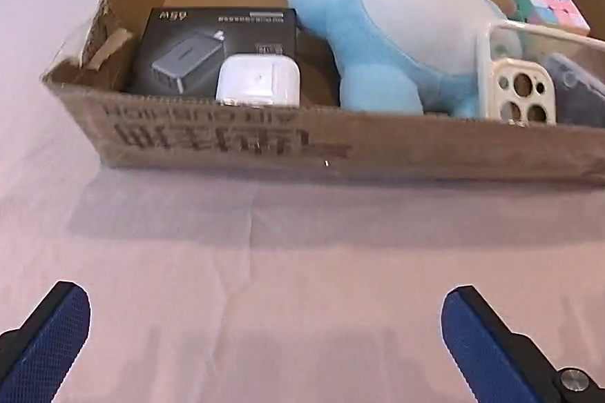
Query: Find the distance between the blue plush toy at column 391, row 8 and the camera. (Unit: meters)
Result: 0.213 meters
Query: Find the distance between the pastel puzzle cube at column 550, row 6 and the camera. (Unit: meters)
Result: 0.257 meters
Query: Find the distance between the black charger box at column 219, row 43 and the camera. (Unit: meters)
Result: 0.229 meters
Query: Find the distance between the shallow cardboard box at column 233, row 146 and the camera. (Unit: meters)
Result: 0.216 meters
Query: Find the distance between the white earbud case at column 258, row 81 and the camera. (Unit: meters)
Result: 0.205 meters
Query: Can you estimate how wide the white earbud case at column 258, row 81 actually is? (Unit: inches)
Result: 1.6 inches
